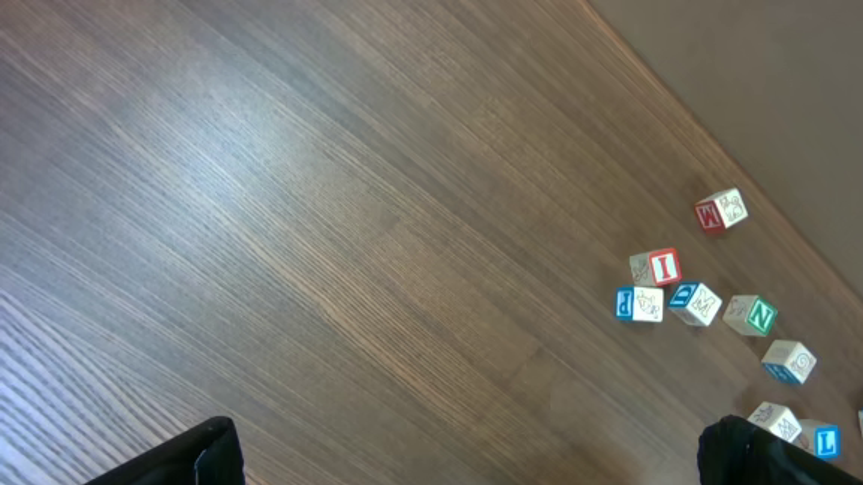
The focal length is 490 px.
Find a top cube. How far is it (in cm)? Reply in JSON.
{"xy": [720, 210], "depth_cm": 45.9}
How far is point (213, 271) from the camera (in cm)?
36.6
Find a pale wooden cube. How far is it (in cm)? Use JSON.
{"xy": [772, 416], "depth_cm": 46.8}
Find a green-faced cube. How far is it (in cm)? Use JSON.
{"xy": [750, 316], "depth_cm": 46.1}
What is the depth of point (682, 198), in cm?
48.5
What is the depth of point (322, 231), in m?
0.389
